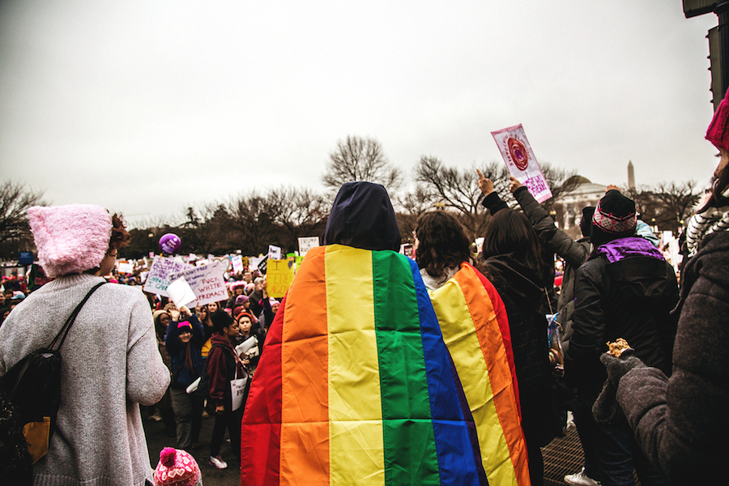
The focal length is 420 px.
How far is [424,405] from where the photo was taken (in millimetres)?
1571

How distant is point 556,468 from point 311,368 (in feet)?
11.2

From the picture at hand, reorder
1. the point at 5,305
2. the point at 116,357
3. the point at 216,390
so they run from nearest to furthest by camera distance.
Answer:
the point at 116,357 → the point at 216,390 → the point at 5,305

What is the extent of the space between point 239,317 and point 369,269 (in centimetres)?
397

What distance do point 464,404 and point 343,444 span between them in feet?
1.80

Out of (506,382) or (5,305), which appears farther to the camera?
(5,305)

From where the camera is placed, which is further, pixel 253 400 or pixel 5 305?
pixel 5 305

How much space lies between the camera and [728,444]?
3.11 ft

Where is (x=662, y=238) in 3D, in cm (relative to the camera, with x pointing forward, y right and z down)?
(1448, 1031, -15)

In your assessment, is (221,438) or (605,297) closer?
(605,297)

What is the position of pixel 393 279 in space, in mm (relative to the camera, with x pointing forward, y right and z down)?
(1766, 121, 155)

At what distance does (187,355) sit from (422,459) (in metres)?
4.27

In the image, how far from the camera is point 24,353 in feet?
5.87

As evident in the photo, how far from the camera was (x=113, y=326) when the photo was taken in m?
1.88

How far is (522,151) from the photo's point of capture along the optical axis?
434 centimetres

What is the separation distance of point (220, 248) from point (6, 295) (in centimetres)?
2860

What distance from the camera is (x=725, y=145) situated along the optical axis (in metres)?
1.12

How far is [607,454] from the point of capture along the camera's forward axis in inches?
106

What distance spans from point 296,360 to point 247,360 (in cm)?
332

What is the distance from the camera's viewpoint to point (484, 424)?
1.85 meters

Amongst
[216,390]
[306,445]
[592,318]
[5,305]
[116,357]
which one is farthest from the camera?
[5,305]

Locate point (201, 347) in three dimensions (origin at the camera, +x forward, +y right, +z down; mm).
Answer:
(5180, -2016, 1296)

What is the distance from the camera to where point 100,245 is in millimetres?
2031
